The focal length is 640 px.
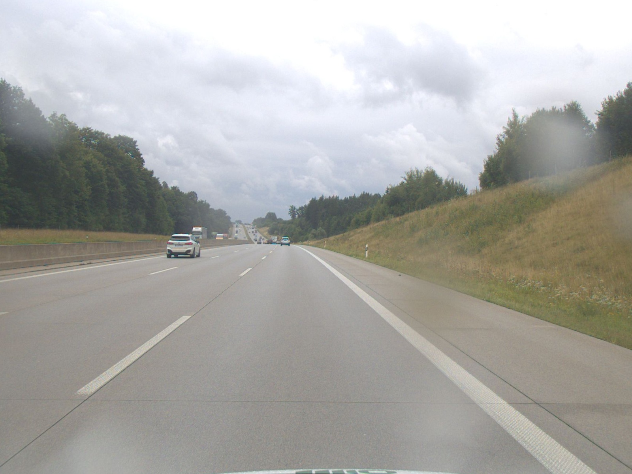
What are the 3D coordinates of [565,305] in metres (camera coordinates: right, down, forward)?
(5.64, 1.48, 14.45)

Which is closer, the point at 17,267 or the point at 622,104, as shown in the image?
the point at 17,267

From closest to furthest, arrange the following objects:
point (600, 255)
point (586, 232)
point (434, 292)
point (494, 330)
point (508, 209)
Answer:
point (494, 330), point (434, 292), point (600, 255), point (586, 232), point (508, 209)

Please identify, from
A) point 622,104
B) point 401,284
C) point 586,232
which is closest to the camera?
point 401,284

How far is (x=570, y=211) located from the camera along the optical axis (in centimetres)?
3420

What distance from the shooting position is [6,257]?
2496cm

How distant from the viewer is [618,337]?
32.1 ft

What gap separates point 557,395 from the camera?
6275 millimetres

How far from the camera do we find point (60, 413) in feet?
17.8

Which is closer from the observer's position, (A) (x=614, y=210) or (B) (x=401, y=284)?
(B) (x=401, y=284)

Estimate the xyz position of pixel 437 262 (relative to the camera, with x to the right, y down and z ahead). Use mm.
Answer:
(7256, 1438, 38294)

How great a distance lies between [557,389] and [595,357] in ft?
7.23

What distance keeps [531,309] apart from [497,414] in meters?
8.28

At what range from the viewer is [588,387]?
6699 mm

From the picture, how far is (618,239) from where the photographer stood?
23469 mm

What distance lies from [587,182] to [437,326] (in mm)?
35147

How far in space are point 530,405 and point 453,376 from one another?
4.17 ft

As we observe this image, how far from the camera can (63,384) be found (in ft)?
21.1

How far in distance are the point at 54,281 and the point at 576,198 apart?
29992 mm

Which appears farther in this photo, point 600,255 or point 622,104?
point 622,104

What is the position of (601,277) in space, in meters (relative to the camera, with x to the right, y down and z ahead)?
(8.92, 1.19, 19.95)

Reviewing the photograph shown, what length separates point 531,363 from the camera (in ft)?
25.8

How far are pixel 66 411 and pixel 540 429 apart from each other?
395cm
